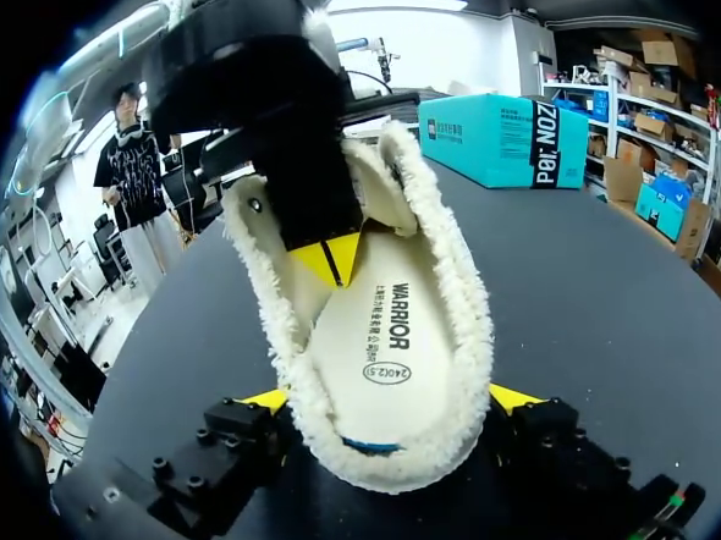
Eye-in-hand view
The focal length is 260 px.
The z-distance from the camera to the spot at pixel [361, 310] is 4.9in.
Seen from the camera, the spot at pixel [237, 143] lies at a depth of 4.3in.
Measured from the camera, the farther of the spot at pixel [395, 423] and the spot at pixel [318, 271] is the spot at pixel [318, 271].
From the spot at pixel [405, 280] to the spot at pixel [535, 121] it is 13.5in.
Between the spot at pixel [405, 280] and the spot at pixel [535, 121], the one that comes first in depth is the spot at pixel [405, 280].
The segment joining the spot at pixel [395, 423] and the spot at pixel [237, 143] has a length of 5.5in.
